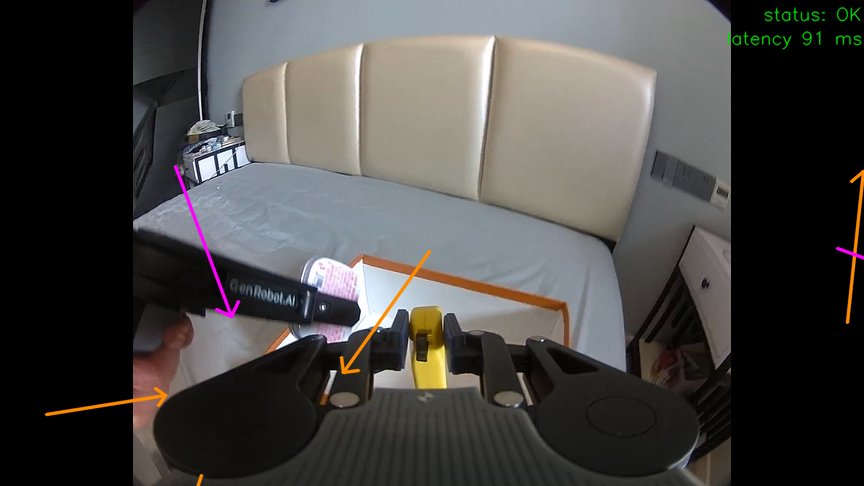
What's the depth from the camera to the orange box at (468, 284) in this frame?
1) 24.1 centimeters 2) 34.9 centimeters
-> 2)
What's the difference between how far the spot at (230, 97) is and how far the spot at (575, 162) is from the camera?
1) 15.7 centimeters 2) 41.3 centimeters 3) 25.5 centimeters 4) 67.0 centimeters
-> 4)
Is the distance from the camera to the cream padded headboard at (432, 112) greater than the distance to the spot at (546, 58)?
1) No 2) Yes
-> 2)
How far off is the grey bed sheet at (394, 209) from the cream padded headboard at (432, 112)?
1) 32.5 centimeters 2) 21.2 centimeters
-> 1)
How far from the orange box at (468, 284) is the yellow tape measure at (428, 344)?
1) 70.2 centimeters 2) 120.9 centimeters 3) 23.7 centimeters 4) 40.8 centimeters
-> 3)
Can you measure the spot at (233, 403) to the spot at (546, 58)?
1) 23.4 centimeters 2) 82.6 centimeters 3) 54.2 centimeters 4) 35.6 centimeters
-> 2)
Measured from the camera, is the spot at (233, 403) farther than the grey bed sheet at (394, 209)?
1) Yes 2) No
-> 2)
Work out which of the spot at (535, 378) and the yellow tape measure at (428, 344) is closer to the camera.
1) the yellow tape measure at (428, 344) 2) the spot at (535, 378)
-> 2)
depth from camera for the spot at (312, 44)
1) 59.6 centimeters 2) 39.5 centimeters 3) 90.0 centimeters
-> 3)
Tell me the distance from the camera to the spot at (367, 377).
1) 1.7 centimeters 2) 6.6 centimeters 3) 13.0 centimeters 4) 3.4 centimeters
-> 2)
